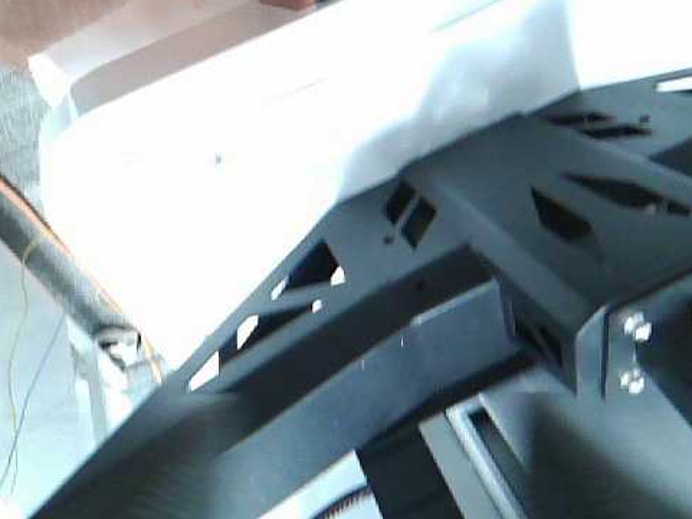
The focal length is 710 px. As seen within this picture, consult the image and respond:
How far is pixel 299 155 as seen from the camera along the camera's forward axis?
1.408ft

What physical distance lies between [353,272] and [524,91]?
0.573 ft

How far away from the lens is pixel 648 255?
26.1 cm

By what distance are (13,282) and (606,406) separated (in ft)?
3.088

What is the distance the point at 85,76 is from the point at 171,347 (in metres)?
0.194

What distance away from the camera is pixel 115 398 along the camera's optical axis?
1.179 metres

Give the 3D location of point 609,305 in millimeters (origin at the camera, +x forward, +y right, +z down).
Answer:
(248, 93, 16)

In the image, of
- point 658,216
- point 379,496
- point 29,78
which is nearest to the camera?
point 658,216

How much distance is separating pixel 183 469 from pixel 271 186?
355 mm

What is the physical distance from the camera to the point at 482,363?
0.353 meters

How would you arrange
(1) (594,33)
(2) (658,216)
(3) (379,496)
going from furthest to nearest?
(1) (594,33) > (3) (379,496) > (2) (658,216)

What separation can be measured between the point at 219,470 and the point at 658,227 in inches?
8.84

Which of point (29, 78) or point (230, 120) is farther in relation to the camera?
point (29, 78)

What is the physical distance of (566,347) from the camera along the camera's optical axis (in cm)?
26.8

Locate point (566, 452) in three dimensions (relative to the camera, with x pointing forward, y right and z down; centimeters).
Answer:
(9.5, 3.0, 2.6)

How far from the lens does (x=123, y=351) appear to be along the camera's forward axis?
1.216 m

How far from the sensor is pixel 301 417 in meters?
0.304

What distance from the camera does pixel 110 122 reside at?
15.54 inches

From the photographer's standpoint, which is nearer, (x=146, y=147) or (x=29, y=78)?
(x=146, y=147)

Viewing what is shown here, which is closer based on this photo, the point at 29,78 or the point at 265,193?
the point at 265,193

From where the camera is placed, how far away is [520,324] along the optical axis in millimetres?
310

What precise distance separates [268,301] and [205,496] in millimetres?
271

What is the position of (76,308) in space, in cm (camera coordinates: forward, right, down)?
(114.9, -42.6, 7.8)
